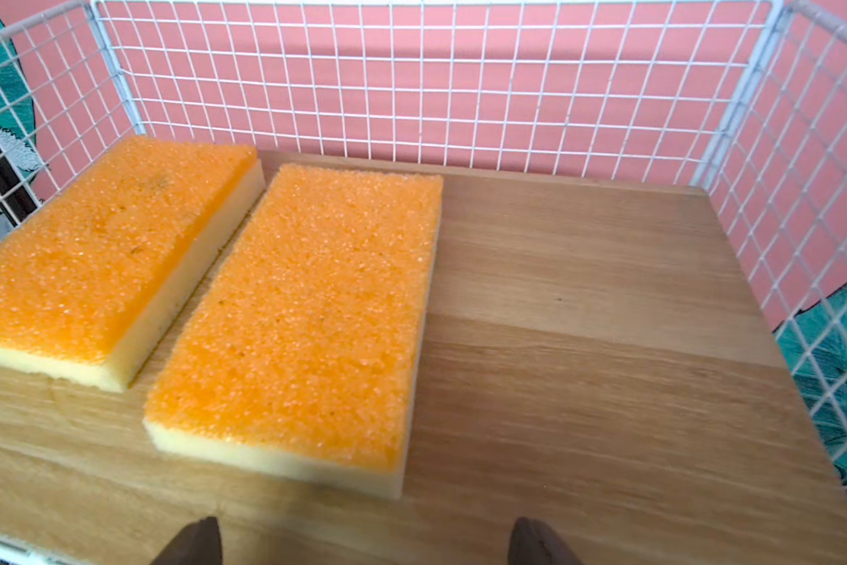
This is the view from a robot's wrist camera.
What's the straddled orange sponge near (284, 386)'s width? Report lengths in millimetres. Number only. Answer: 68
How far away from the viewer does the straddled orange sponge near (284, 386) sit? Report lengths in millimetres. Number only. Answer: 117
